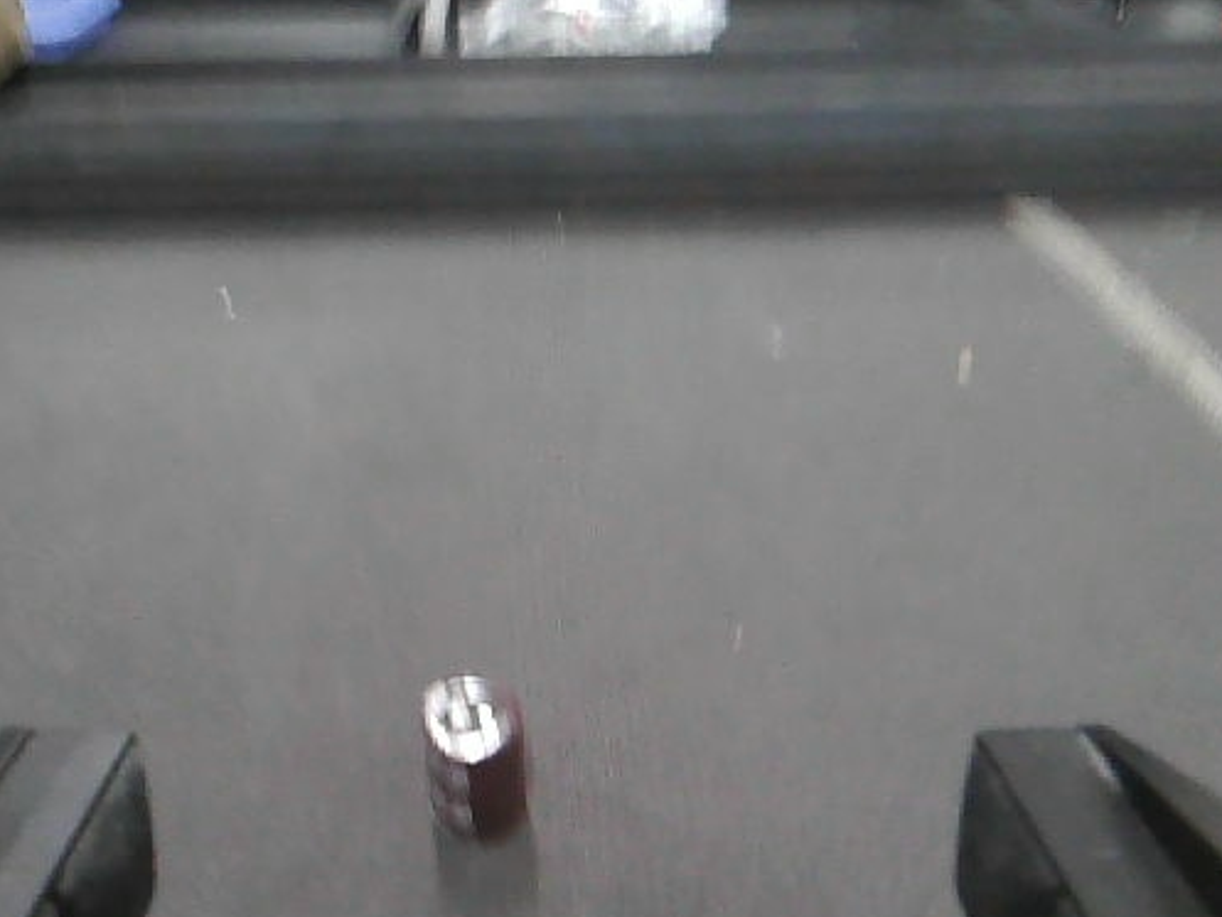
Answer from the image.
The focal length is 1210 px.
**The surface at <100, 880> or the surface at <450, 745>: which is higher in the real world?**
surface at <100, 880>

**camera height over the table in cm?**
30.4

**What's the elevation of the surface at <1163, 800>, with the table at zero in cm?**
22.8

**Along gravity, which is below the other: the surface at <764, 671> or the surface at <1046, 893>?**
surface at <764, 671>

